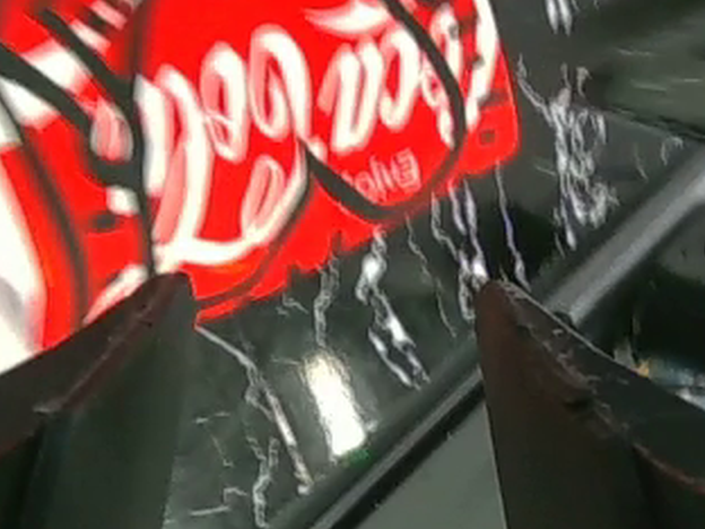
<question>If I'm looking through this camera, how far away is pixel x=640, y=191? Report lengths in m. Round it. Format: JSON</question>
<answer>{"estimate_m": 0.58}</answer>
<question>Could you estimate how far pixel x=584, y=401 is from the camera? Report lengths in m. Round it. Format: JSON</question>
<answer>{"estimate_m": 0.09}</answer>
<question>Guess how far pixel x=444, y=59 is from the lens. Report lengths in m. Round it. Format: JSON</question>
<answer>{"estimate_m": 0.39}</answer>
